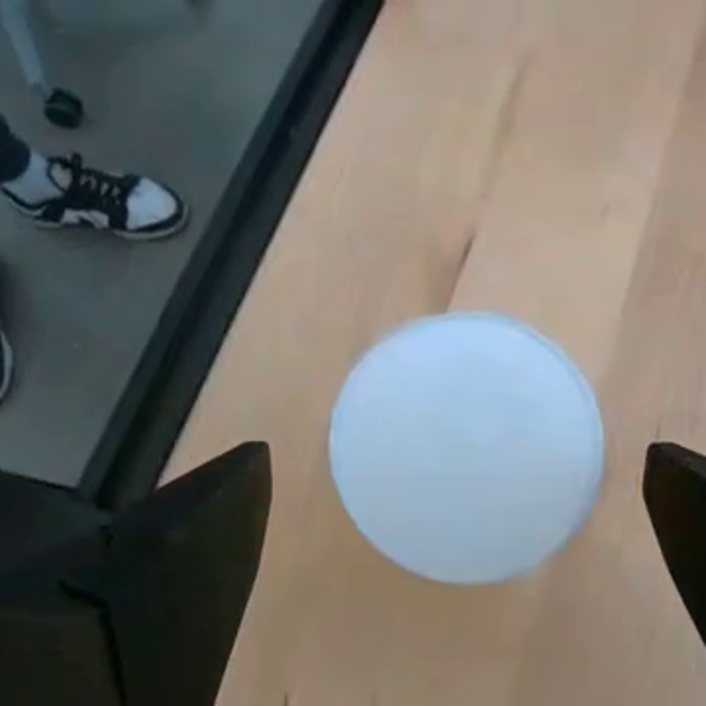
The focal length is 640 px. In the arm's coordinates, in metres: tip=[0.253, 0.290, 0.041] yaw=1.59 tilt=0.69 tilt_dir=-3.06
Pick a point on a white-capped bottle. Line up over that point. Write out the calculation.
White-capped bottle: pixel (467, 450)
Where the gripper would land: (464, 464)
Gap right in the picture ≈ 0.000 m
Gap up in the picture ≈ 0.001 m
Picture right, in the arm's axes = (cos(yaw), sin(yaw)) = (cos(1.59), sin(1.59)) = (-0.019, 1.000)
Picture up, in the arm's axes = (-sin(yaw), cos(yaw)) = (-1.000, -0.019)
Move = gap right × picture right + gap up × picture up = 0.000 × (-0.019, 1.000) + 0.001 × (-1.000, -0.019) = (-0.001, 0.000) m
New position = tip + move = (0.253, 0.290) + (-0.001, 0.000) = (0.252, 0.290) m
Distance to move = √((-0.001)² + 0.000²) = 0.001 m
Lined up to begin with (within 0.02 m)? 0.001 < 0.02, so yes
